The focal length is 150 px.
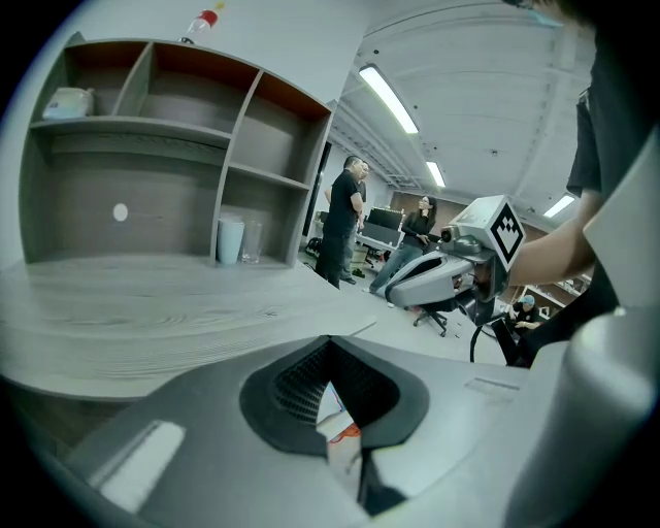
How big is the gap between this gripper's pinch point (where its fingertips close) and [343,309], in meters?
0.27

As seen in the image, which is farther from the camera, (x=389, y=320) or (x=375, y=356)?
(x=389, y=320)

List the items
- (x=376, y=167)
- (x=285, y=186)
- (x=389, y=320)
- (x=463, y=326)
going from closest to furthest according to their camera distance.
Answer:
(x=285, y=186)
(x=389, y=320)
(x=463, y=326)
(x=376, y=167)

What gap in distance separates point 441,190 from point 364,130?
3.28 metres

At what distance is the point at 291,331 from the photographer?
257 millimetres

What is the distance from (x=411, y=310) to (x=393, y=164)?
3.68m

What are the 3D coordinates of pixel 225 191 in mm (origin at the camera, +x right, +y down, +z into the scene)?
(-328, -221, 414)

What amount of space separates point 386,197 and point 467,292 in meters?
5.70

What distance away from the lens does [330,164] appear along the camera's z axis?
11.488 ft

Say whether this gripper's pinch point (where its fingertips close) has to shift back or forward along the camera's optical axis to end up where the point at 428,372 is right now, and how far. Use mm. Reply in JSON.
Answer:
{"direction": "back", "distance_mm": 58}

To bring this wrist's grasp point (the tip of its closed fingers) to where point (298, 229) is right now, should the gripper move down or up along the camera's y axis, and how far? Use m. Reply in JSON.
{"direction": "up", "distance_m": 0.163}

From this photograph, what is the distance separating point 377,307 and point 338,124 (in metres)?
3.63

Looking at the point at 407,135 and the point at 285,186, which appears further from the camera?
the point at 407,135

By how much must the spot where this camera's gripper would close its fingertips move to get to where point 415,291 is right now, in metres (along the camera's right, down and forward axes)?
(0.085, -0.021, 0.047)

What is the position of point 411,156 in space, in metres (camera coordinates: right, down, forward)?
(1.939, -2.483, 3.017)

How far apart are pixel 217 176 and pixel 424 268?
22.69 inches

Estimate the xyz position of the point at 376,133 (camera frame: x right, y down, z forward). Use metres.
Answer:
(0.963, -2.610, 2.583)

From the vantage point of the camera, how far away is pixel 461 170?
268.6 cm

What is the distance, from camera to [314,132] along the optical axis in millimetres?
464

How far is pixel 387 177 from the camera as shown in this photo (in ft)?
14.62

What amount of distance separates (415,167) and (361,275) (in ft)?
10.78

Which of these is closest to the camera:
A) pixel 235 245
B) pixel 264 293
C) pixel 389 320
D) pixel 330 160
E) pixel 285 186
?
pixel 264 293

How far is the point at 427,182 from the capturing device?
3981mm

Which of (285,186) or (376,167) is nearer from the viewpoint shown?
(285,186)

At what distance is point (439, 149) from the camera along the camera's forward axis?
2.35 meters

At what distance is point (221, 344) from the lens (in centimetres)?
18.2

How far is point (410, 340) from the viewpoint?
1.46 metres
